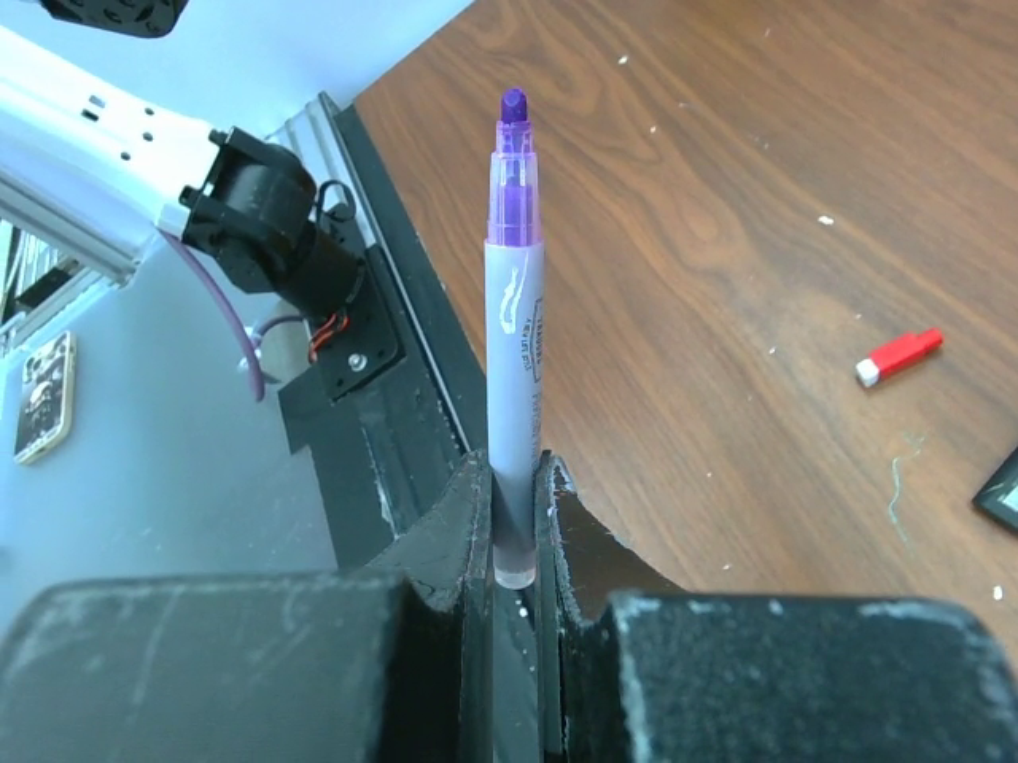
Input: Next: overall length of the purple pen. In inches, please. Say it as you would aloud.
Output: Four inches
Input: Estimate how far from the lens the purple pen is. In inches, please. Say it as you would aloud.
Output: Four inches
